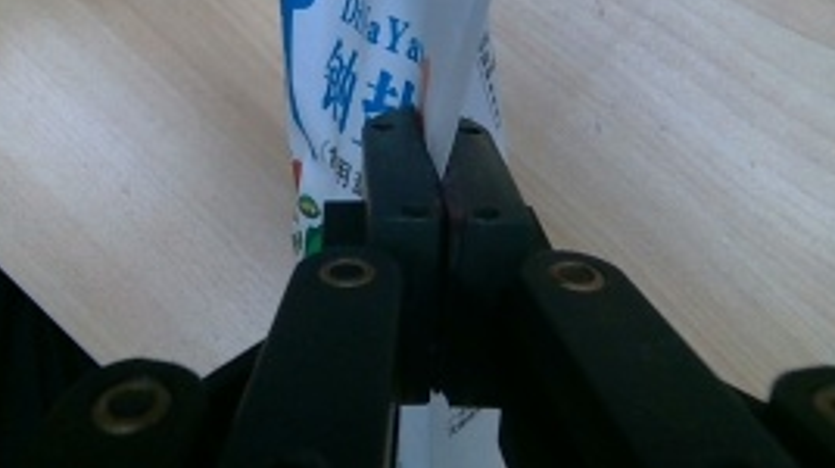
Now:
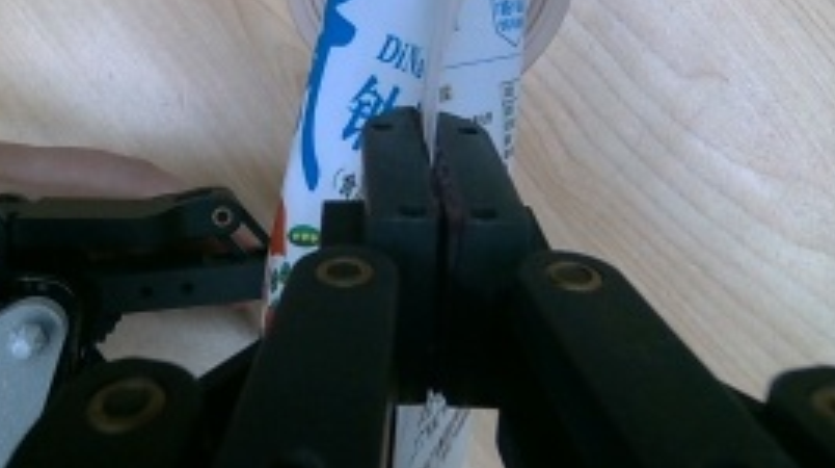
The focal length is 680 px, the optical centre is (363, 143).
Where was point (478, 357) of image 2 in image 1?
on the gripper
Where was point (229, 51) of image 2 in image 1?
out of view
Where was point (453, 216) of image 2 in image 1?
on the gripper
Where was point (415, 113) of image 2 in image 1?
moved
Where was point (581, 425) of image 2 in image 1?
on the gripper
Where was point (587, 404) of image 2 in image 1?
on the gripper
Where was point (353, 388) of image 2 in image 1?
on the gripper
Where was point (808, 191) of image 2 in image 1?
out of view
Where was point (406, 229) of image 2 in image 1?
on the gripper
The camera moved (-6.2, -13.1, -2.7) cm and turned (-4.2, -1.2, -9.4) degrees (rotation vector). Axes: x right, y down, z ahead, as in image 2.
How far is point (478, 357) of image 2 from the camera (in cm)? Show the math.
In image 1: it moves with the camera, so can't triangulate
Estimated depth ≈ 8.3 cm
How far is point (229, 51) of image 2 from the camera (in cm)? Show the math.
In image 1: out of view, so can't triangulate
Estimated depth ≈ 28.0 cm
